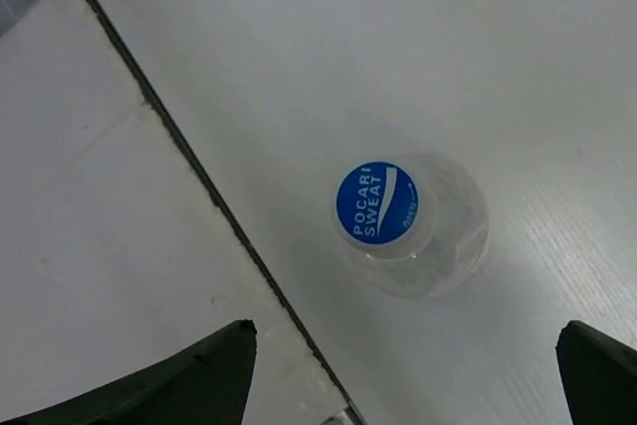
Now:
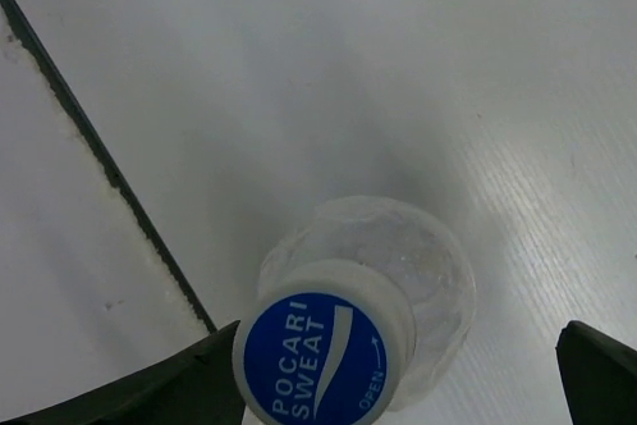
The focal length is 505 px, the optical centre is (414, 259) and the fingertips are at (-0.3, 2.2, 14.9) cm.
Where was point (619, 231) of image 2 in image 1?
[626, 203]
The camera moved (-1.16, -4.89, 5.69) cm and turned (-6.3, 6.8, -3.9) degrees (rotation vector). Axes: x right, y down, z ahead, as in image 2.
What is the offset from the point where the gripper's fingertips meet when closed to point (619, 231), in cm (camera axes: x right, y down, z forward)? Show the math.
Same point in image 1: (626, 203)
Lens distortion: small
Without the rotation = (626, 203) rotated by (6.3, -6.8, 3.9) degrees = (566, 162)
Disparity in y = 162 - 231 = -69 px
Pixels from centre = 162 - 259 = -97 px
Depth = (focal length * move down - pixels from centre * move ahead) / disparity = (505 * (-4.89) - (-97) * 5.69) / (-69) = (-2469.45 - (-551.93)) / (-69) = -1917.52 / (-69) = 27.8 cm
Right of the camera = (x - centre x) * depth / focal length = (619 - 414) * 27.8 / 505 = 11.3 cm
Down from the camera = (y - centre y) * depth / focal length = (231 - 259) * 27.8 / 505 = -1.5 cm
Offset = (right, down, depth) - fingertips = (11.3, -1.5, 27.8) - (-0.3, 2.2, 14.9) = (11.6, -3.7, 12.9) cm
Between the fingers? no
